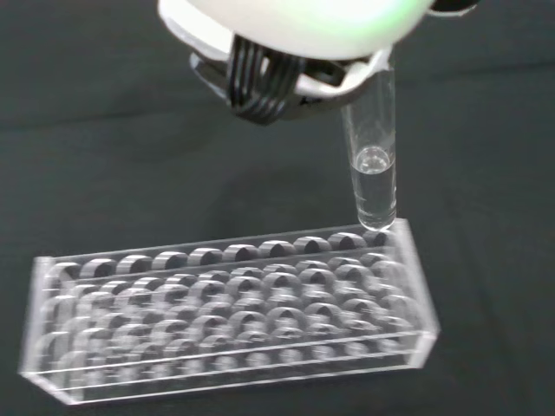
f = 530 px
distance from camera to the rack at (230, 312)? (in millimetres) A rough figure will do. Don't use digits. Four hundred nine millimetres
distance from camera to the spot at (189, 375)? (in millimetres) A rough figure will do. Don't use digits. Three hundred eighty-six millimetres
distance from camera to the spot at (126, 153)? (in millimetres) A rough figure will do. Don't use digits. Five hundred six millimetres
